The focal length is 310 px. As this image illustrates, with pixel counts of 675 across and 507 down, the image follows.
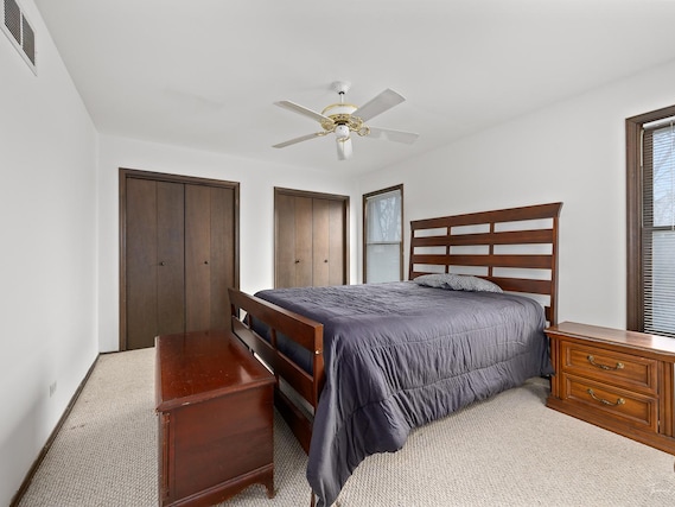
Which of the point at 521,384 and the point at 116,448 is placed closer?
the point at 116,448

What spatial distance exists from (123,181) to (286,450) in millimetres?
3592

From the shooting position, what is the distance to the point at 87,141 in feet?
9.94

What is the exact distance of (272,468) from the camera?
4.84 ft

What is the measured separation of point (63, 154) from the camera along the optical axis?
2.23 metres

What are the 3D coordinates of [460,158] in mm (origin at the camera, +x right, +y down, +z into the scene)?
(1515, -1167, 3800)

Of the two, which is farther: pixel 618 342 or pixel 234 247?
pixel 234 247

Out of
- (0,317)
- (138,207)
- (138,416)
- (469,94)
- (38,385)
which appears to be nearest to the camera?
(0,317)

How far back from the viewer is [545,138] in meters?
3.00

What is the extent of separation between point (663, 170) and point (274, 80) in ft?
10.1

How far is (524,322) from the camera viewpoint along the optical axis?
246 centimetres

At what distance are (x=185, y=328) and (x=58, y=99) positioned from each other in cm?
284

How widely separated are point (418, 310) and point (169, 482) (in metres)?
1.63

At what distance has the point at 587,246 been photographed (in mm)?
2700

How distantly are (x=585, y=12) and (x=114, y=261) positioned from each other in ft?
15.6

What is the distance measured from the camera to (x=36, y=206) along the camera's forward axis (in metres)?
1.71

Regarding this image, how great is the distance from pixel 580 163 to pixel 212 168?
418 centimetres

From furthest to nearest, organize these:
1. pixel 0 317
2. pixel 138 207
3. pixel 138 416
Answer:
pixel 138 207, pixel 138 416, pixel 0 317

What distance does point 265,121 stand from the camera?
3204mm

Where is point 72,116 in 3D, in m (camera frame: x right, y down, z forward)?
(-2.19, -1.13, 2.49)

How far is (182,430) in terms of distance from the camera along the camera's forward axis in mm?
1274

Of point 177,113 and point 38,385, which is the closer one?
point 38,385

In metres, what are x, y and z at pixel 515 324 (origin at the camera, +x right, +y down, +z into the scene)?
(1.36, 0.55, 2.37)
